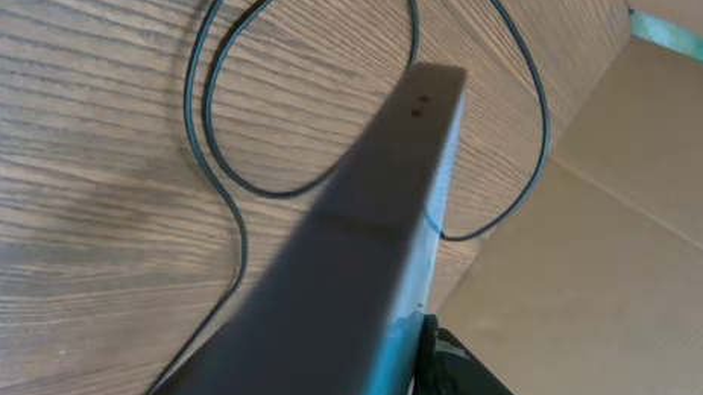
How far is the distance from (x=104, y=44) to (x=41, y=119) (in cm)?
4.8

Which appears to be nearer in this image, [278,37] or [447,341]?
[447,341]

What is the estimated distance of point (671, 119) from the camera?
0.680 meters

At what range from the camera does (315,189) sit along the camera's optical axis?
0.422m

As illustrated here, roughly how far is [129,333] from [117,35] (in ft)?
0.756

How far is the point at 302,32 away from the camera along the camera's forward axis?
316mm

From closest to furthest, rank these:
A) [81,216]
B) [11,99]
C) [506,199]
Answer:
[11,99], [81,216], [506,199]

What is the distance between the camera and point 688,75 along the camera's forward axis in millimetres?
675

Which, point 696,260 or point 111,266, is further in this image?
point 696,260

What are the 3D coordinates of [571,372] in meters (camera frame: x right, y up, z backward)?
(0.312, -0.248, -0.714)

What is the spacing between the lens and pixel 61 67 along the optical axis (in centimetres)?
23.1

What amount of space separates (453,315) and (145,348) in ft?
1.807

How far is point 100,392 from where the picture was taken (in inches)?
15.25

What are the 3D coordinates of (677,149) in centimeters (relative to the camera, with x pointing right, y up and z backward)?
(44.4, 6.6, -67.3)

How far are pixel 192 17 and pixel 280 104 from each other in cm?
9.3

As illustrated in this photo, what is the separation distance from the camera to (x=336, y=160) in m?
0.419

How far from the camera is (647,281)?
2.215 feet

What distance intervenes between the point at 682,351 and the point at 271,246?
56.3 centimetres

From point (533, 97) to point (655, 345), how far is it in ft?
1.200

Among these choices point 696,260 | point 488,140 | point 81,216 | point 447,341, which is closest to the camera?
point 447,341

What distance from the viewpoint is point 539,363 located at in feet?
2.427

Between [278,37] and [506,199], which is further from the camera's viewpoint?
[506,199]

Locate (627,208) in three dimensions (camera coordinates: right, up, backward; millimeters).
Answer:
(388, -15, -699)
